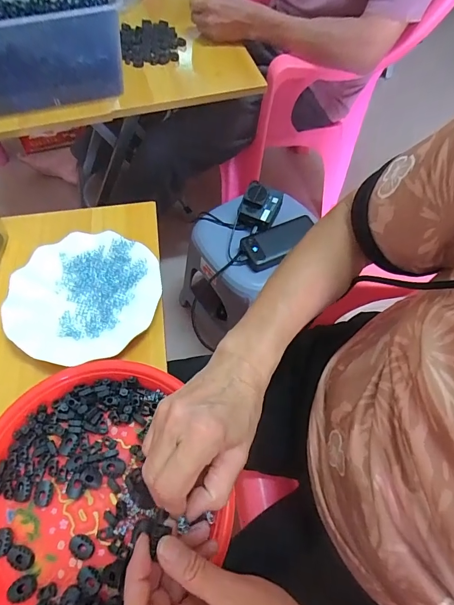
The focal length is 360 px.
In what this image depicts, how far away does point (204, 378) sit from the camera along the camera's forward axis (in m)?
0.280

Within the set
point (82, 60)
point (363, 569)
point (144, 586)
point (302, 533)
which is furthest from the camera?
point (82, 60)

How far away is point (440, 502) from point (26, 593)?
0.328 meters

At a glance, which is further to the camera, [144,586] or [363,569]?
[363,569]

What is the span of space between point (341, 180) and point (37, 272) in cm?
102.2

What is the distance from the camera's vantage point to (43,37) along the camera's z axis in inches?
21.90

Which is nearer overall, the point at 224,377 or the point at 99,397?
the point at 224,377

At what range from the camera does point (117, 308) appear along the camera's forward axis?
1.413 ft

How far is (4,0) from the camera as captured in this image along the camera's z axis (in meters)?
0.699

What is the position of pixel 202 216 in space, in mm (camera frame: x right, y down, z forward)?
(-58, -190, 810)

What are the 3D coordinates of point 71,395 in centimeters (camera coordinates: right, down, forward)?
(-16.4, 9.7, 36.4)

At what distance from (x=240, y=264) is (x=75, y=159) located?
83.9 centimetres

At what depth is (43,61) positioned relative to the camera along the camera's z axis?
587 millimetres

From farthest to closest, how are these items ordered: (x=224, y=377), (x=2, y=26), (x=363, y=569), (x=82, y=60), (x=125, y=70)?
(x=125, y=70), (x=82, y=60), (x=2, y=26), (x=363, y=569), (x=224, y=377)

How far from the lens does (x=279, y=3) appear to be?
88.3 centimetres

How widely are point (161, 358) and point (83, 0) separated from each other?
0.770 metres

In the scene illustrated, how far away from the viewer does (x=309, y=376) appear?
1.699ft

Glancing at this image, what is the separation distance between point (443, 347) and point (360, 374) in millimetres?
120

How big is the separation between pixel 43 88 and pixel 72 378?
53.8 centimetres

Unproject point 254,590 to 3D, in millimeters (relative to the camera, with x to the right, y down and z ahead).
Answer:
(16, 182, 225)

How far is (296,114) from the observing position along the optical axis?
897mm

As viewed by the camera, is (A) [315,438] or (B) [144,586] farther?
(A) [315,438]

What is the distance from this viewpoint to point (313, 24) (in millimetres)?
712
